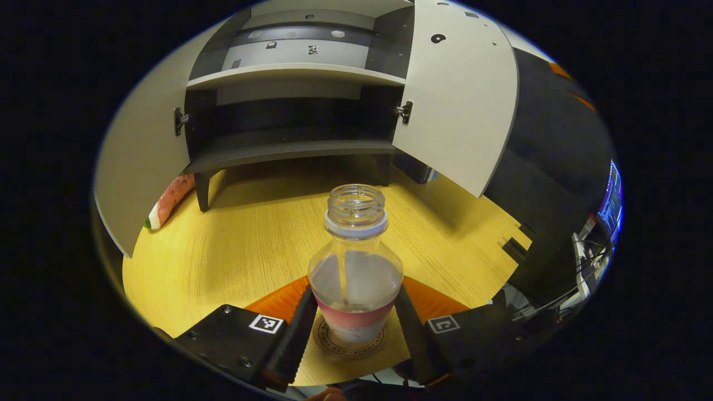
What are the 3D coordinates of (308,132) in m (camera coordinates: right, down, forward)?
(-0.116, -0.197, 0.391)

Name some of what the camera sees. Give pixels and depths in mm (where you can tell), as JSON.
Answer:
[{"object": "coaster", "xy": [350, 346]}, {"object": "clear bottle", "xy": [355, 267]}, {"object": "dark open cabinet", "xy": [289, 128], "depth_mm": 414}]

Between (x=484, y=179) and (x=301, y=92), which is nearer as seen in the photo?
(x=484, y=179)

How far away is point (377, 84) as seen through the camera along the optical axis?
14.52 inches

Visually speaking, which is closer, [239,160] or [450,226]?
[239,160]

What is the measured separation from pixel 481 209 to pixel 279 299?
50.8cm

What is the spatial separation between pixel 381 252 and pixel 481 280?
0.833 ft

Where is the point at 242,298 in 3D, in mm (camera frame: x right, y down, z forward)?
(-143, 137, 161)

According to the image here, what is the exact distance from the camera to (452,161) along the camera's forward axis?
0.243 metres

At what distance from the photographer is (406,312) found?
0.295 feet

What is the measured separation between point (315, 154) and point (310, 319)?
0.887 ft

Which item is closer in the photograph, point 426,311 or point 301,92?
point 426,311

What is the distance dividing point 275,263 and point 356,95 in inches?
22.38

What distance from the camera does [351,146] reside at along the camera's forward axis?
1.048 ft

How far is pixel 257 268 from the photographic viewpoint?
205 mm

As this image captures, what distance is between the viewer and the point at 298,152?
275mm

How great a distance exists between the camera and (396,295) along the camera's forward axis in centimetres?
10.8

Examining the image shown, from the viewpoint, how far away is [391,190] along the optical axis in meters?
0.417
